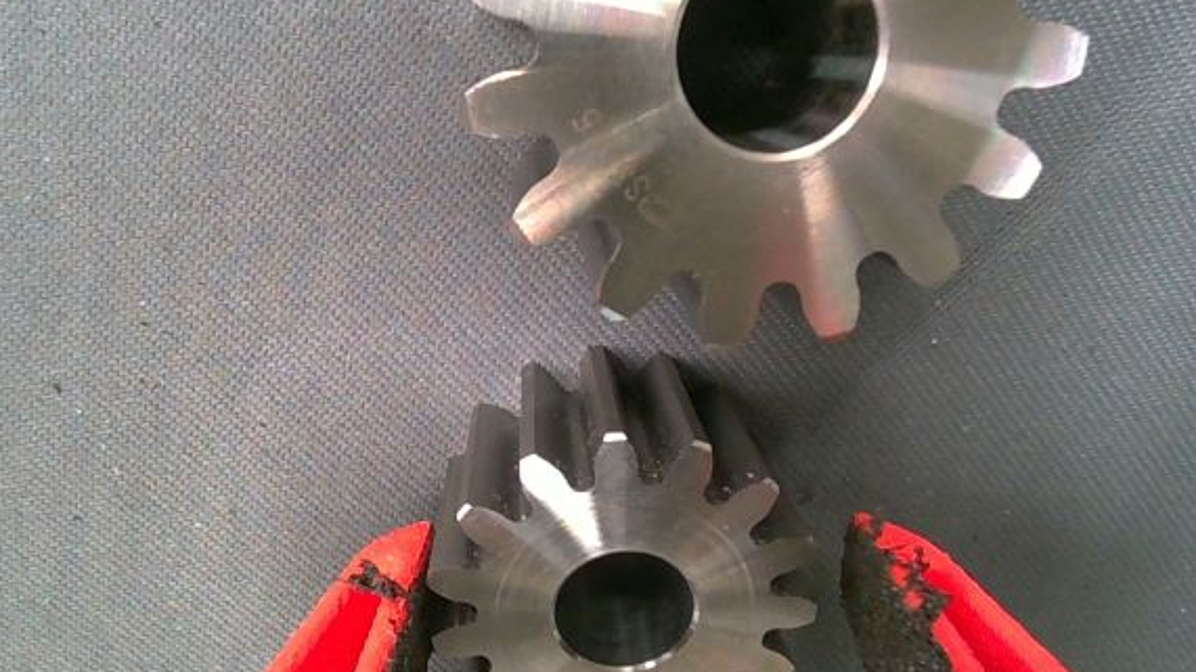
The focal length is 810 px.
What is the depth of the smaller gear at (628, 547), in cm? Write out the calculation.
Actual size ≈ 3.8 cm
Edges: (444, 653), (766, 469)
Apparent size = √((766 - 444)² + (653 - 469)²) = 371 px
Depth = focal length × actual size / apparent size = 810 × 3.8 / 371 = 8.3 cm
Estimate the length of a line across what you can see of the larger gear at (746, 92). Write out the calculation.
Actual size ≈ 4.2 cm
Edges: (470, 92), (1006, 92)
Apparent size = 1006 - 470 = 536 px
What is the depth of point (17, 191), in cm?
8.9
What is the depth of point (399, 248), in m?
0.095
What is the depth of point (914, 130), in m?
0.063
